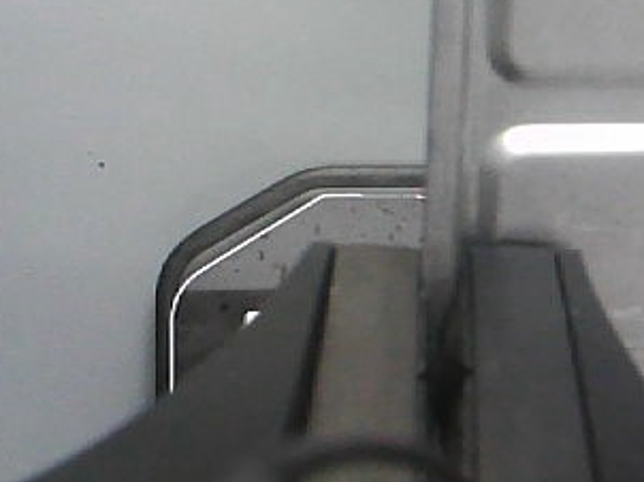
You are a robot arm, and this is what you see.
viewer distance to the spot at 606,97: 118 mm
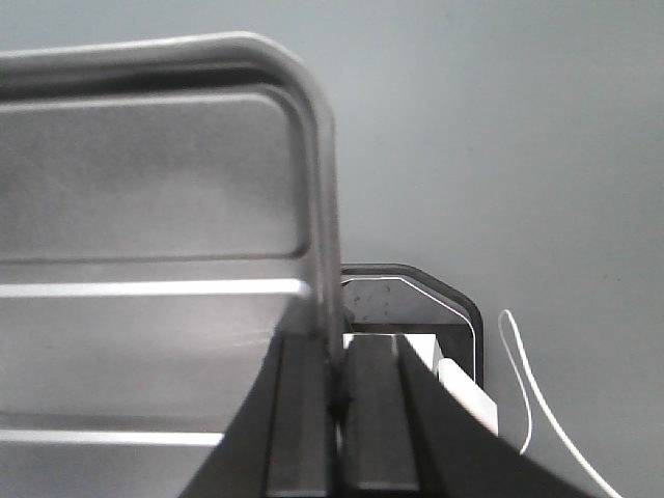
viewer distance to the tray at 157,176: 112 mm
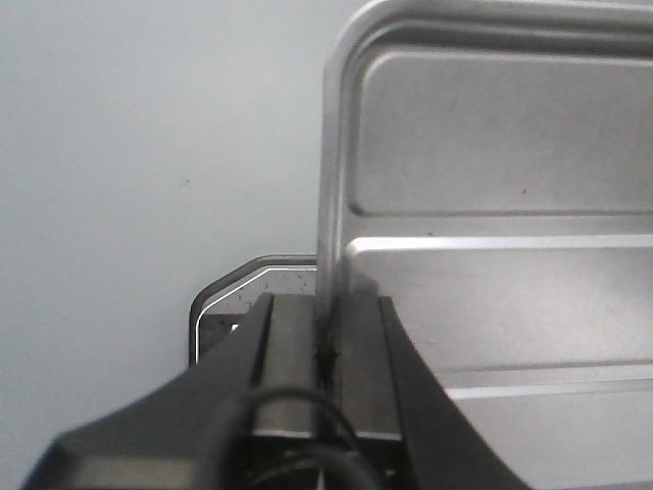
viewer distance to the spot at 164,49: 1074 mm
